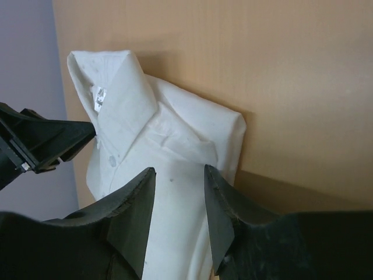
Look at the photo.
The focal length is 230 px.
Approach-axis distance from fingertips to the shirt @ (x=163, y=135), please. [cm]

Still 3.4 cm.

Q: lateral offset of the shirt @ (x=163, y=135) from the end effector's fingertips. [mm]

My estimate is 13 mm left.

